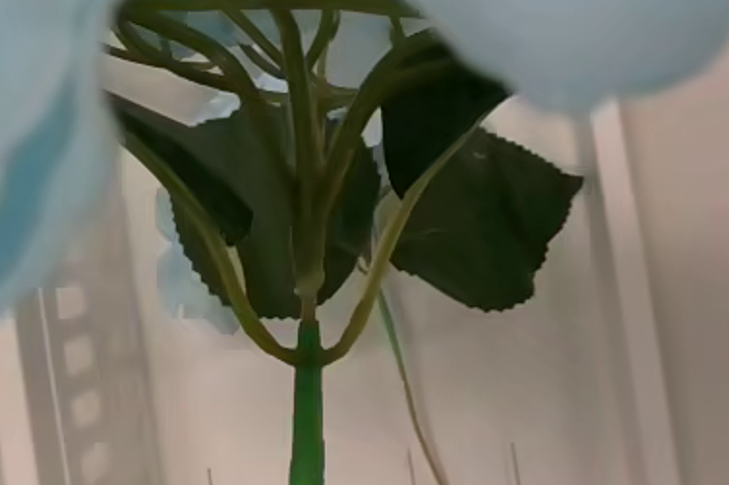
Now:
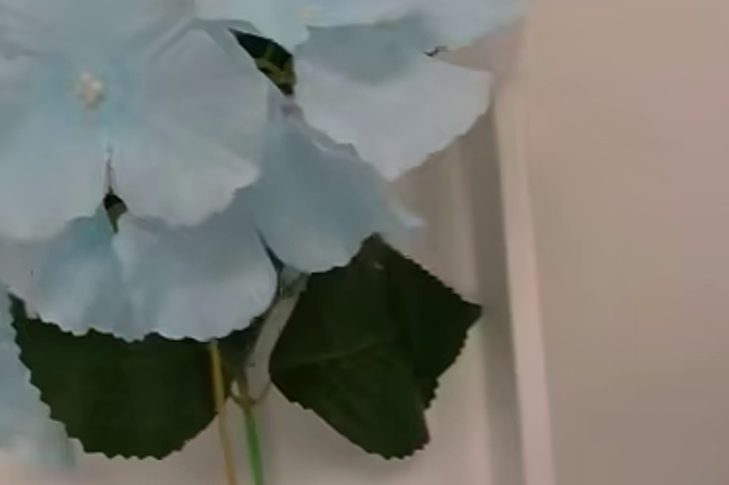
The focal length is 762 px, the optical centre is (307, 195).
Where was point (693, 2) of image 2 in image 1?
out of view
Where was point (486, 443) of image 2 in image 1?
[596, 298]
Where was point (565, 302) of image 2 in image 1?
[676, 166]
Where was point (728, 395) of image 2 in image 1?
out of view
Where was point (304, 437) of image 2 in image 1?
[433, 299]
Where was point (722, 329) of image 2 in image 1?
out of view
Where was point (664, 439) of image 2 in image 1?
out of view
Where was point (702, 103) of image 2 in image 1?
out of view
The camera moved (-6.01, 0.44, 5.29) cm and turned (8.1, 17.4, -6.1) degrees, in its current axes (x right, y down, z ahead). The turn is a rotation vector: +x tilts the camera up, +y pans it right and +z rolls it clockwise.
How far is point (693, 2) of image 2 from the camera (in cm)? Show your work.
Match in image 1: out of view, so can't triangulate
Depth by eye ≈ 38.3 cm
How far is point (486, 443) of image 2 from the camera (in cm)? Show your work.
Match in image 1: (596, 298)
Lens distortion: small
Corrected for the turn = (596, 298) rotated by (-8.1, -17.4, 6.1) degrees = (339, 419)
Disparity in x = 339 - 486 = -147 px
Pixels from centre = 339 - 307 = 32 px
Depth = (focal length · move right - pixels from centre · move ahead) / disparity = (762 · (-6.01) - 32 · 5.29) / (-147) = (-4579.62 - 169.28) / (-147) = -4748.9 / (-147) = 32.3 cm
